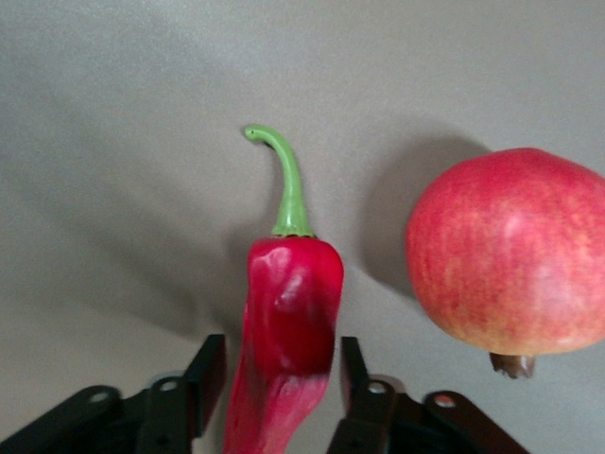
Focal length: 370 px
the red chili pepper located at (288, 322) camera range	14 centimeters.
the surface at (94, 407) camera range	10 centimeters.
the surface at (449, 345) camera range	19 centimeters.
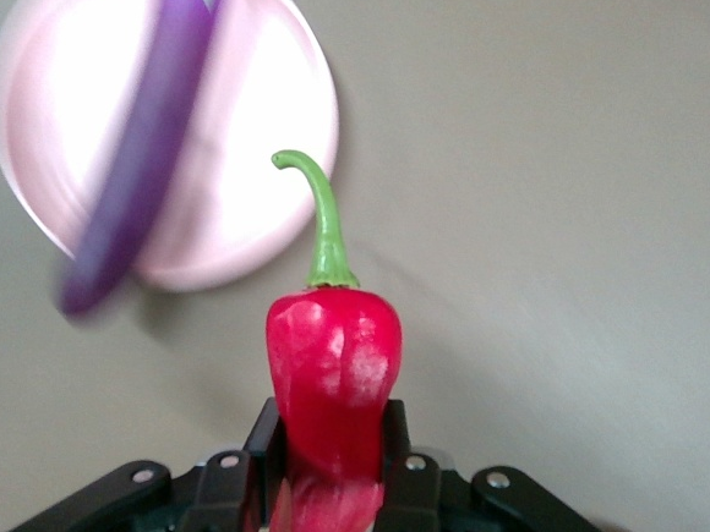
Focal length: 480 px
the red chili pepper located at (332, 383) camera range	13 centimeters.
the surface at (604, 322) camera range	31 centimeters.
the surface at (678, 247) camera range	30 centimeters.
